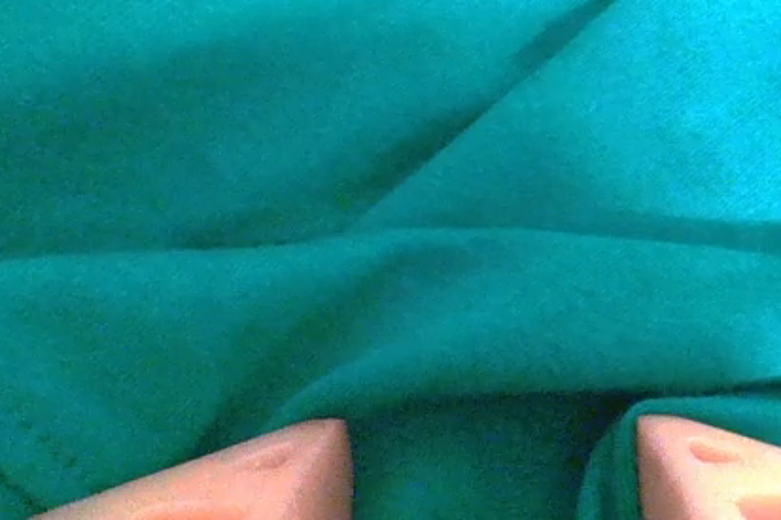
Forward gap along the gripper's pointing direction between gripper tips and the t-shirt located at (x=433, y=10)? Around 3.4 centimeters
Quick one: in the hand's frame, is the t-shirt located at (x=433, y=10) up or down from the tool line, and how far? Up: 4.8 centimeters
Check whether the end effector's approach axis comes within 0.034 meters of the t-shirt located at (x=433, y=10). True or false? False
